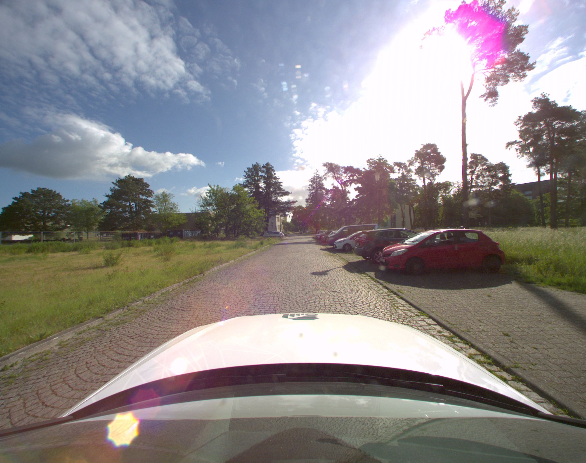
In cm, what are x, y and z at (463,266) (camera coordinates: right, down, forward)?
(553, 118, 730)

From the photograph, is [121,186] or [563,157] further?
[121,186]

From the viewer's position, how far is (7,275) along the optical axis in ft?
27.8

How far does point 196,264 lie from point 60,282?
13.0 feet

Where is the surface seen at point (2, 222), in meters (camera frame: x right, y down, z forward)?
(-82.32, -2.03, 61.32)

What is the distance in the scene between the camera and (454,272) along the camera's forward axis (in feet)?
24.1

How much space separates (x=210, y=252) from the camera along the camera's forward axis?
14998 mm

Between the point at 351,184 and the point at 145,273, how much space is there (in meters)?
41.7

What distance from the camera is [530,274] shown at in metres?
6.31

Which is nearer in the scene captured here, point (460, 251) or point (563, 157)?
point (460, 251)

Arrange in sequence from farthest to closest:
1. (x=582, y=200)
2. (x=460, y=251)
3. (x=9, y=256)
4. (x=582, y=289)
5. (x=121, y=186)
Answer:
(x=582, y=200)
(x=121, y=186)
(x=9, y=256)
(x=460, y=251)
(x=582, y=289)

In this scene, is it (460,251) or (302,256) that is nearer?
(460,251)

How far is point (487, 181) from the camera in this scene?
191ft

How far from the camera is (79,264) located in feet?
36.7

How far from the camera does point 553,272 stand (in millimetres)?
5999

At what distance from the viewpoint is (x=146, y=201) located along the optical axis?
6476 cm

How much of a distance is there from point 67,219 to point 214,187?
2262 inches

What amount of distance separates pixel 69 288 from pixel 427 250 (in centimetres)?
1082

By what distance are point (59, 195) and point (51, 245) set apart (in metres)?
76.6

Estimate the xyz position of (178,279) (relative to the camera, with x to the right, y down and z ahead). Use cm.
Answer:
(-379, 158, 703)

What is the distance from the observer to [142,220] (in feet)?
204

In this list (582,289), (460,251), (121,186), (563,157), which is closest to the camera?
(582,289)

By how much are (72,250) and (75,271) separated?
47.0 ft
